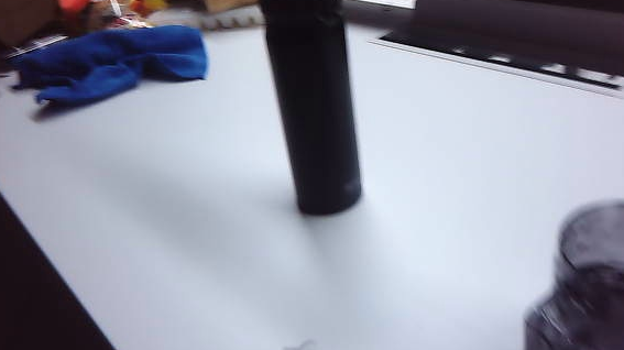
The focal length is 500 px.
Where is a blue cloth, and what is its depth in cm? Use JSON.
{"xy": [115, 59], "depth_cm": 82.1}
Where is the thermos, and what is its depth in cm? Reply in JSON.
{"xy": [313, 86], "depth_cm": 38.2}
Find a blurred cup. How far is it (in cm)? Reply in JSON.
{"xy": [603, 312], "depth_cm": 23.4}
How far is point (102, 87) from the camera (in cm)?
75.8
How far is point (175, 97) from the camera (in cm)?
72.2
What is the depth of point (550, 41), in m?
0.694
